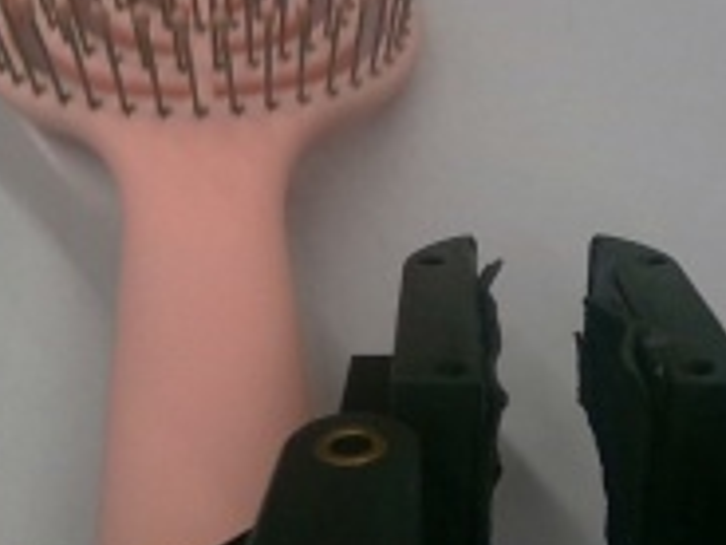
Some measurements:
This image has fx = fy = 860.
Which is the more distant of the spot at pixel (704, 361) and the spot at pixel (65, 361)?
The more distant is the spot at pixel (65, 361).
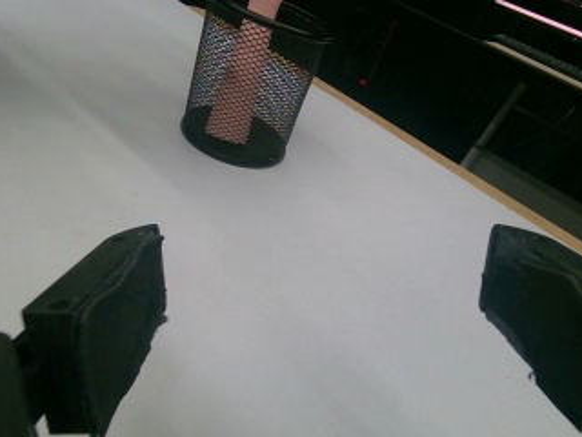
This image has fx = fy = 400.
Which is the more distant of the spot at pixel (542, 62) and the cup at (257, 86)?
The more distant is the spot at pixel (542, 62).
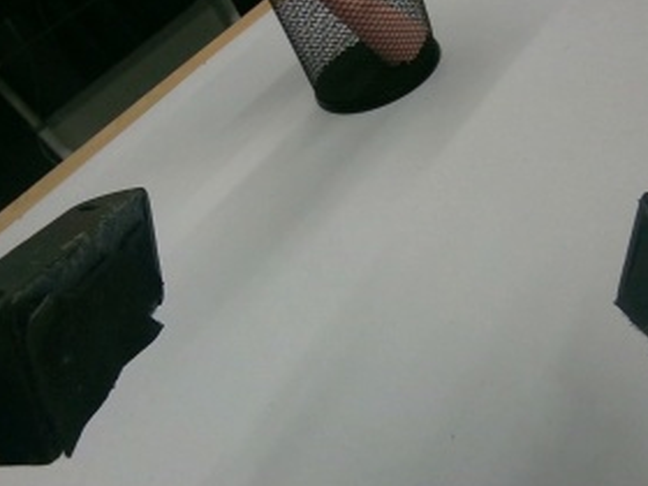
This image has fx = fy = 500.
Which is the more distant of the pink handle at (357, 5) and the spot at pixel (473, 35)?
The more distant is the spot at pixel (473, 35).
